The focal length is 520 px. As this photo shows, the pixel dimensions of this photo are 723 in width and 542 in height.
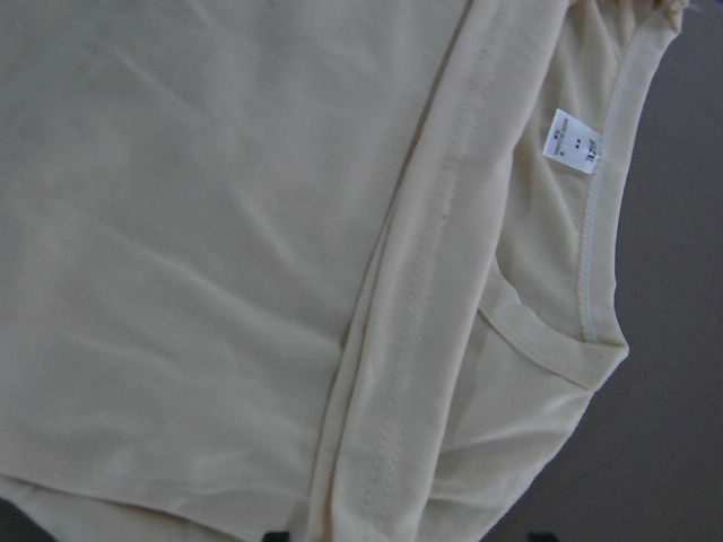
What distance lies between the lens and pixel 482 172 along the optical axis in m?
0.205

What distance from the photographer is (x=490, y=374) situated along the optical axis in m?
0.201

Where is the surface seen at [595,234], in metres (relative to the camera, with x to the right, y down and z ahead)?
(0.096, -0.014, 0.214)

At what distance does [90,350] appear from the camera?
171 mm

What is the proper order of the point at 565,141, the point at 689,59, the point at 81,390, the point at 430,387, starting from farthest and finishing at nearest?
the point at 689,59 > the point at 565,141 > the point at 430,387 > the point at 81,390

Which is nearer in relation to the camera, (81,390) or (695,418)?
(81,390)

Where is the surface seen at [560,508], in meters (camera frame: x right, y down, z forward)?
(0.077, 0.093, 0.202)

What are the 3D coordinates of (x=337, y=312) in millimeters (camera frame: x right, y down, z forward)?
(-9, 16, 193)

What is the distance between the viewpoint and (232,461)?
178mm

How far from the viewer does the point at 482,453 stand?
0.198 m

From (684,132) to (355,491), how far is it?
20.7cm

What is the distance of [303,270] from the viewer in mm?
191

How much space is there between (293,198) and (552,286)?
0.108 meters

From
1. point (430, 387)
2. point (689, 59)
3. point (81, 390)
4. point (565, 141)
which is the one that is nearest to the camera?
point (81, 390)

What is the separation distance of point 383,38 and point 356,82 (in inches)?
0.86

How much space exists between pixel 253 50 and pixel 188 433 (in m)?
0.141

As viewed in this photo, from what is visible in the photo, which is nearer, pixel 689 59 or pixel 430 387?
pixel 430 387

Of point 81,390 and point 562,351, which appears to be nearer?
point 81,390

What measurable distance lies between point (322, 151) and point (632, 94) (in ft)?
0.456

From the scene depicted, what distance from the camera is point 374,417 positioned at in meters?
0.188

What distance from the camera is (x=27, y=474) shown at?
15.6cm

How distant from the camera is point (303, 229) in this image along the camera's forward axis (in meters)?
0.191

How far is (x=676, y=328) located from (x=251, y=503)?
18.4 centimetres
